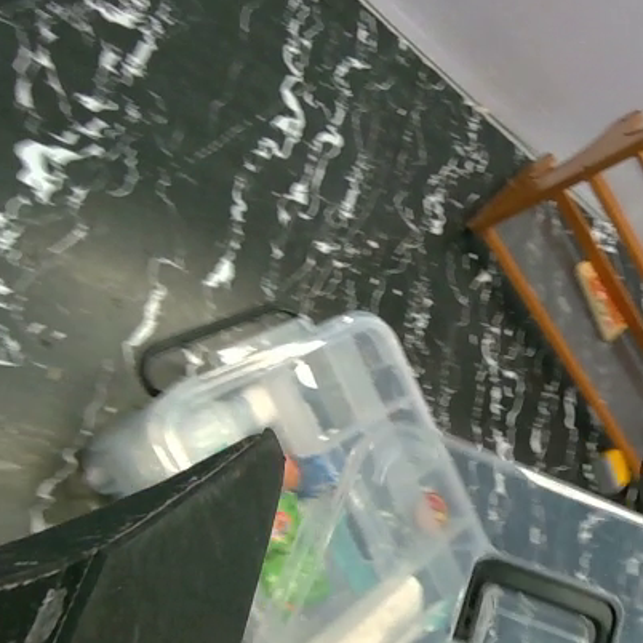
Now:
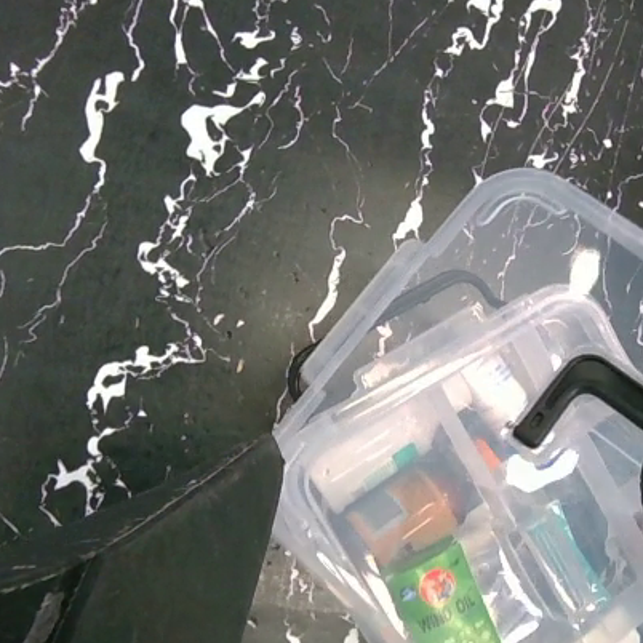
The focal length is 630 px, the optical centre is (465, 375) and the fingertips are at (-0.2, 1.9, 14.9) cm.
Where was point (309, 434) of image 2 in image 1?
[182, 393]
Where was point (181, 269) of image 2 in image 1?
[6, 278]
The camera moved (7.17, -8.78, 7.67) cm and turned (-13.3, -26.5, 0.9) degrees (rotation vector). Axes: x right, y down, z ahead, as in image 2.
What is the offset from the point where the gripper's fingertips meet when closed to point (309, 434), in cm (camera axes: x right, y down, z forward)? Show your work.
In image 1: (182, 393)
Lens distortion: small
Corrected for the turn = (182, 393) rotated by (13.3, 26.5, -0.9) degrees = (489, 249)
Disparity in y = 249 − 434 = -185 px
Pixels from centre = 249 − 375 = -126 px
Depth = (focal length × move down − pixels from centre × move ahead) ÷ disparity = (630 × (-8.78) − (-126) × 7.67) ÷ (-185) = (-5531.4 − (-966.42)) ÷ (-185) = -4564.98 ÷ (-185) = 24.7 cm
Right of the camera = (x − centre x) × depth ÷ focal length = (309 − 465) × 24.7 ÷ 630 = -6.1 cm
Down from the camera = (y − centre y) × depth ÷ focal length = (434 − 375) × 24.7 ÷ 630 = 2.3 cm
From the fingertips = (right, down, depth) − fingertips = (-6.1, 2.3, 24.7) − (-0.2, 1.9, 14.9) = (-5.9, 0.4, 9.8) cm
Between the fingers? no
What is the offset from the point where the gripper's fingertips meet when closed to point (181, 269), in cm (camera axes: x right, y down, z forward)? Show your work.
In image 1: (6, 278)
Lens distortion: small
Corrected for the turn = (6, 278) rotated by (13.3, 26.5, -0.9) degrees = (344, 156)
Disparity in x = 344 − 181 = 163 px
Pixels from centre = 344 − 465 = -121 px
Depth = (focal length × move right − pixels from centre × move ahead) ÷ disparity = (630 × 7.17 − (-121) × 7.67) ÷ 163 = (4517.1 − (-928.07)) ÷ 163 = 5445.17 ÷ 163 = 33.4 cm
Right of the camera ≈ -15.2 cm
Down from the camera ≈ -5.7 cm
From the fingertips = (right, down, depth) − fingertips = (-15.2, -5.7, 33.4) − (-0.2, 1.9, 14.9) = (-15.0, -7.6, 18.5) cm
Between the fingers? no
